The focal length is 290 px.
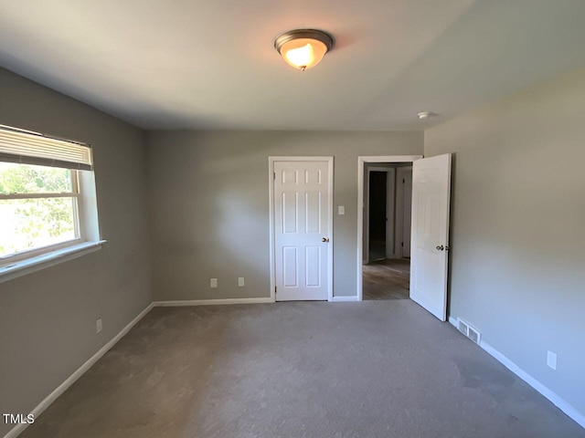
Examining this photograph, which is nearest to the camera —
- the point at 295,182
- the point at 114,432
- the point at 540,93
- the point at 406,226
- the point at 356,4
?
the point at 356,4

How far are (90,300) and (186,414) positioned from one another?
1.41 metres

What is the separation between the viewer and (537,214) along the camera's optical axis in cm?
223

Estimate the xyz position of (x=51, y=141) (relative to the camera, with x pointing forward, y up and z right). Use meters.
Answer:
(2.22, 0.60, -1.87)

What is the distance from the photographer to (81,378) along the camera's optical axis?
2.41m

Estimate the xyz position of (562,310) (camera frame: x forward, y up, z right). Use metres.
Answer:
(2.05, -0.66, 1.94)

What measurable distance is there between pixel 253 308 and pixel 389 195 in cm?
447

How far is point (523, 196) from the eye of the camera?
7.72ft

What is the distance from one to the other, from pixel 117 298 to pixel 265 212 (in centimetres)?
198

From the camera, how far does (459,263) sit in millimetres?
3215

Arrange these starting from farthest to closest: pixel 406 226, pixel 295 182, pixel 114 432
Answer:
pixel 406 226 → pixel 295 182 → pixel 114 432

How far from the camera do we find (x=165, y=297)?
13.0 feet

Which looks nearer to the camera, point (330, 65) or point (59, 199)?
point (330, 65)

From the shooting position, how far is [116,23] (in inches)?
54.2

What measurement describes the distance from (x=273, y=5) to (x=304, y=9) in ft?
0.46

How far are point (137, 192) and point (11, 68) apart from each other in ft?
5.97

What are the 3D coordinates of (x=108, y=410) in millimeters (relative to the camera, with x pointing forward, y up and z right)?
(2057, -1376, -1324)

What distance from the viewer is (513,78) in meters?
2.09

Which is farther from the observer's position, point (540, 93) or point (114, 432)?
point (540, 93)

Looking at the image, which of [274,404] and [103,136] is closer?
[274,404]

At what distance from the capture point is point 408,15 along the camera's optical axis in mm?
1336

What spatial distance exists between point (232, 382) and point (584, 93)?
329cm

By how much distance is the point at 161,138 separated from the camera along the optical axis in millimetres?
3756
